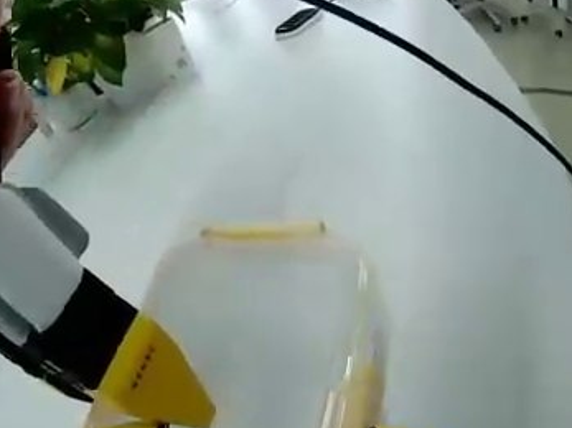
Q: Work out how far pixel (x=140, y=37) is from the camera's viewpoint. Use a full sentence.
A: The camera sees pixel (x=140, y=37) at a depth of 19.0 inches.
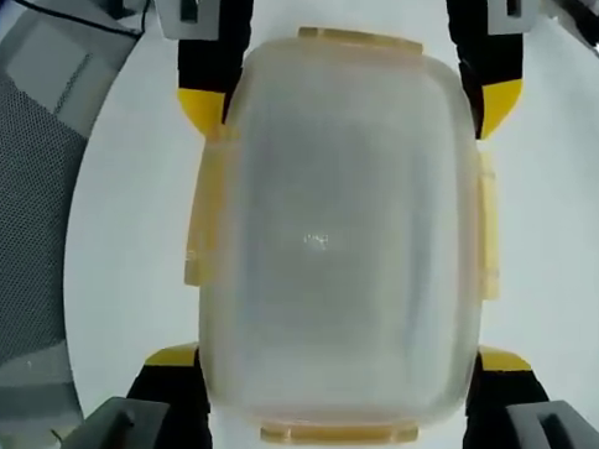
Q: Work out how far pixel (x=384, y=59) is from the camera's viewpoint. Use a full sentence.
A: The camera sees pixel (x=384, y=59) at a depth of 4.5 inches.
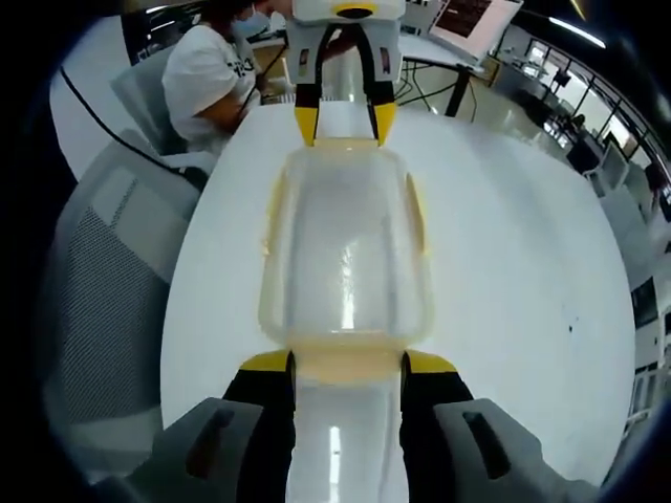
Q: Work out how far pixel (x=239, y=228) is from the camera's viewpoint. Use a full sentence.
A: The camera sees pixel (x=239, y=228) at a depth of 10.1 inches.
